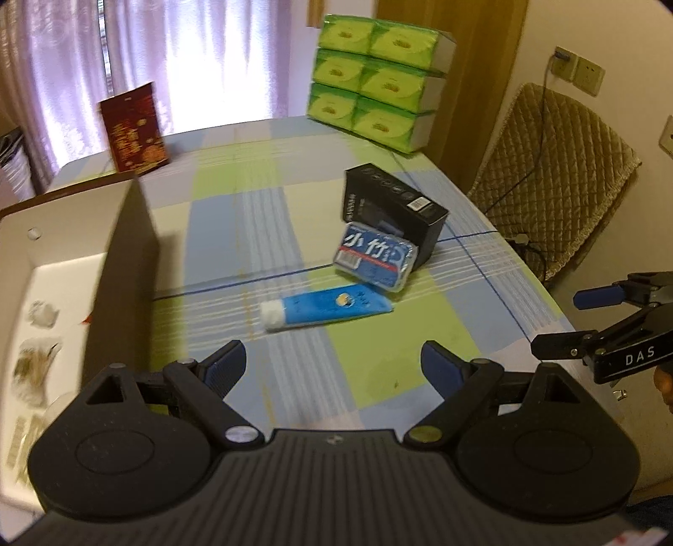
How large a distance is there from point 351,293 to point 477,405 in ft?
0.849

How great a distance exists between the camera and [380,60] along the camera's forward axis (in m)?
0.461

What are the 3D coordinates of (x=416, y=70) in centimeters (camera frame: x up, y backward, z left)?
(33.3, -43.7, -13.6)

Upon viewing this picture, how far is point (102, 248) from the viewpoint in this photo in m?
0.324

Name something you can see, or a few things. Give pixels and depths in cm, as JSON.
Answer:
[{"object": "box", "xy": [126, 261], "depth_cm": 23.6}, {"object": "tube", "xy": [326, 309], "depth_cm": 30.3}]

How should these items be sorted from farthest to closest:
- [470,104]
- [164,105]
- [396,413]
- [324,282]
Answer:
[164,105]
[470,104]
[324,282]
[396,413]

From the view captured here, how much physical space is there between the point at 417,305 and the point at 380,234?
89 millimetres

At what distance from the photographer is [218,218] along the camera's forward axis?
0.406 metres

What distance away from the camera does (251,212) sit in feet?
1.374

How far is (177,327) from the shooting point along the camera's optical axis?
0.942 ft

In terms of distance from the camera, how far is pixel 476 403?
2.74 inches

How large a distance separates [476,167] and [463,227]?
2.002ft

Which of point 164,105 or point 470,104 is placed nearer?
point 470,104

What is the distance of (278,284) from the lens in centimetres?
34.2

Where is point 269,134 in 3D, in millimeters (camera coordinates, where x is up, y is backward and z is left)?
(267, -571, 129)

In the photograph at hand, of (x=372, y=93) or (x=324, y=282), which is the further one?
(x=372, y=93)

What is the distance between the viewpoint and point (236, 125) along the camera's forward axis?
23.44 inches

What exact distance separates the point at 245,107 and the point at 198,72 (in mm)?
288
